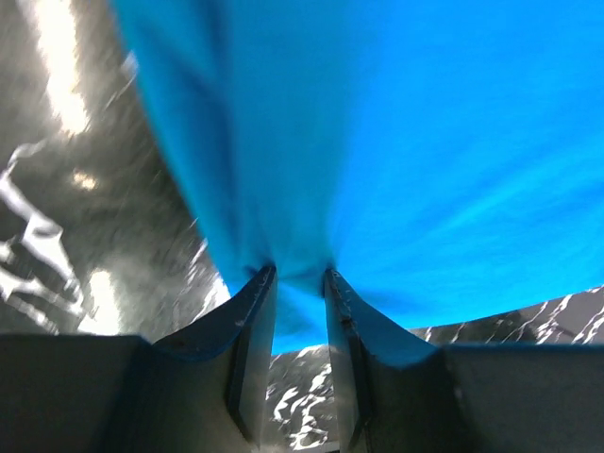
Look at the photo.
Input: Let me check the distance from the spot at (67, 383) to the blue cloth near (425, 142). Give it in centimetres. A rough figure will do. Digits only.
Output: 12
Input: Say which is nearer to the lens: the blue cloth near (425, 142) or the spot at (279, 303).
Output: blue cloth near (425, 142)
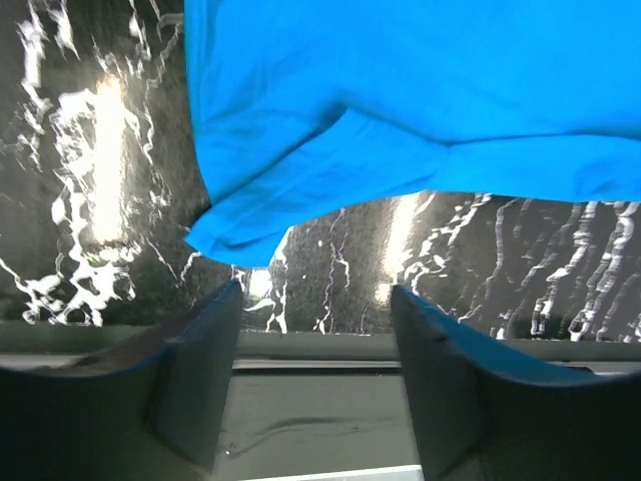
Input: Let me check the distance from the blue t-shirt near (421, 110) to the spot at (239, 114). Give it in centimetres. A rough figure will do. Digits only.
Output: 13
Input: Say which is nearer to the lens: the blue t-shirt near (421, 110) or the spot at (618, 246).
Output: blue t-shirt near (421, 110)
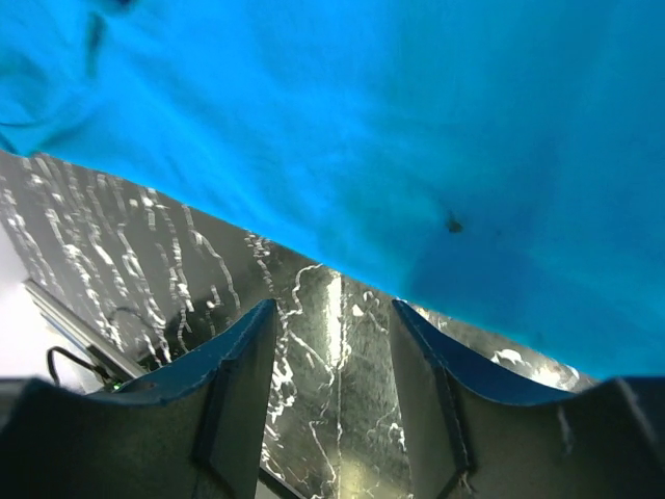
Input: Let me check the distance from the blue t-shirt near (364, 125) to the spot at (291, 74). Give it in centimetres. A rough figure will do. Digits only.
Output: 3
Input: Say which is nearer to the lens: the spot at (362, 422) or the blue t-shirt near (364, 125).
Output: blue t-shirt near (364, 125)
